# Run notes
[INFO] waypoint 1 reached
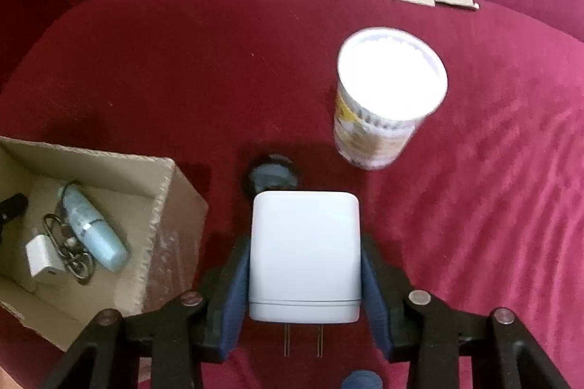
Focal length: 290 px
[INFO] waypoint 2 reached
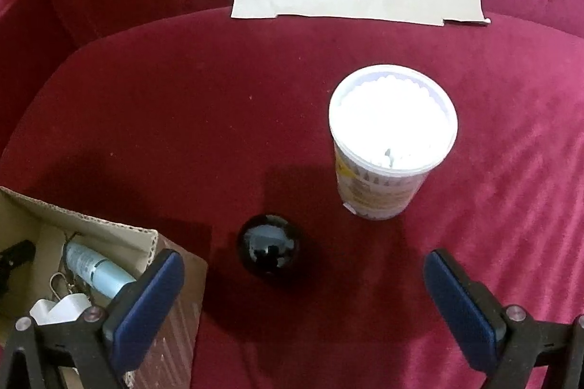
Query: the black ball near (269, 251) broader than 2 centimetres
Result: Yes.
